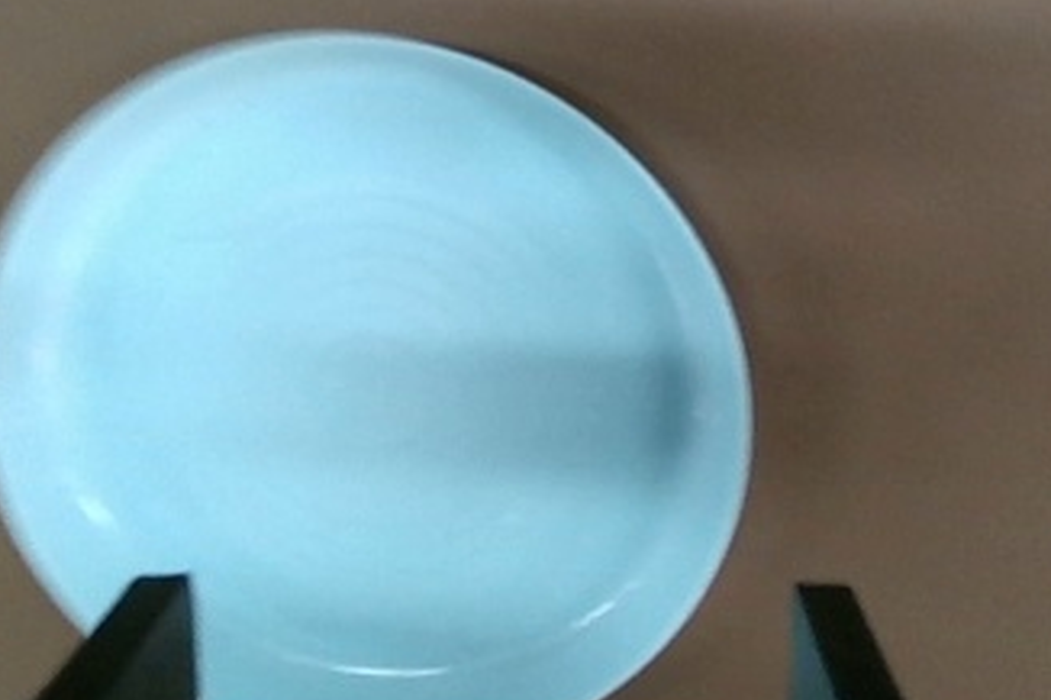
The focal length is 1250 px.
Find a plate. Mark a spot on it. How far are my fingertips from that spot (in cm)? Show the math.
Where the fingertips would meet: at (503, 633), depth ≈ 16.4 cm
Plate: at (353, 337), depth ≈ 30.9 cm
Ahead = object depth - fingertip depth = 30.9 - 16.4 = 14.5 cm
Right of the fingertips ≈ -4.7 cm
Down from the fingertips ≈ -2.1 cm
Straight-line distance = sqrt(ahead^2 + right^2 + down^2) = sqrt(14.5^2 + (-4.7)^2 + (-2.1)^2) = 15.4 cm
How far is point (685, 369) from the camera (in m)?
0.30
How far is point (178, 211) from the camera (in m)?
0.30
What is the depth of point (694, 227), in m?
0.30
